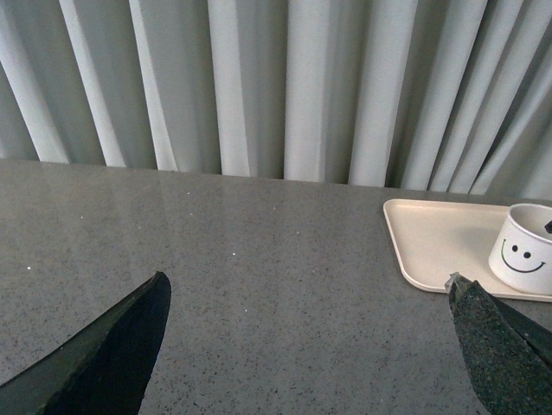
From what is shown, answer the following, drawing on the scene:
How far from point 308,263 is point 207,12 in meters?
0.443

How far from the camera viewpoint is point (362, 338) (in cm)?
36.6

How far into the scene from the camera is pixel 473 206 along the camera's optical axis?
1.974ft

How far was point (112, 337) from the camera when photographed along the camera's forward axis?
2.81 inches

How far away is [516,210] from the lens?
0.444m

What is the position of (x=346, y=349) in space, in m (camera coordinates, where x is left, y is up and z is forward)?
(-0.073, -0.147, 0.354)

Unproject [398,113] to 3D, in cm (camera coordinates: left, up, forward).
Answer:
(-22.0, 16.8, 62.2)

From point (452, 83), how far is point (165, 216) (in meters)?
0.506

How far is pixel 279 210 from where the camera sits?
0.592m

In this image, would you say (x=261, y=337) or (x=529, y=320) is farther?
(x=261, y=337)

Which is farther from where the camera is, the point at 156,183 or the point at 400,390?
the point at 156,183

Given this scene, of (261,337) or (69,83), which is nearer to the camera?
(261,337)

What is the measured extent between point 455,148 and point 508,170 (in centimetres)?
12.4

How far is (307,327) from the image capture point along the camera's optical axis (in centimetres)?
37.7

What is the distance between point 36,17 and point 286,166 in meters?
0.514

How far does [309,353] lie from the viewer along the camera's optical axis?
1.145ft

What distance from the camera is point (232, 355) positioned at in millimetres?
344

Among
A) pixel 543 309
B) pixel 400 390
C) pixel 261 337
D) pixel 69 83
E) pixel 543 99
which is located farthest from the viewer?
pixel 69 83

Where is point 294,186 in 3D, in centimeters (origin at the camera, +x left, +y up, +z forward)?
(-3.6, 4.0, 67.2)

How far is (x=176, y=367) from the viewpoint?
33.1cm

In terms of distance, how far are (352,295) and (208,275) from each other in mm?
183

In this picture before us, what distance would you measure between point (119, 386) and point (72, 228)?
1.777 ft

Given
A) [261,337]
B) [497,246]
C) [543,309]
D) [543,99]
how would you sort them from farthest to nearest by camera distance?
[543,99]
[497,246]
[543,309]
[261,337]
